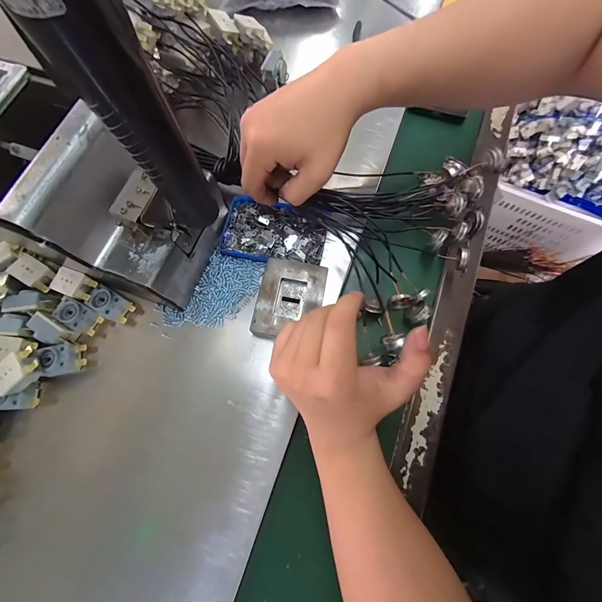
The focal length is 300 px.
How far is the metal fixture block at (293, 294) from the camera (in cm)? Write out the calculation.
Edges: (292, 260), (274, 339)
Real span ≈ 8.2 cm
Apparent span = sqrt((292 - 274)^2 + (339 - 260)^2) = 81 px
Depth = focal length * real span / apparent span = 300 * 8.2 / 81 = 30.4 cm
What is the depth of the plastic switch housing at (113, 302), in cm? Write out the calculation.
Edges: (89, 297), (127, 320)
Real span ≈ 4.7 cm
Apparent span = sqrt((127 - 89)^2 + (320 - 297)^2) = 44 px
Depth = focal length * real span / apparent span = 300 * 4.7 / 44 = 32.0 cm
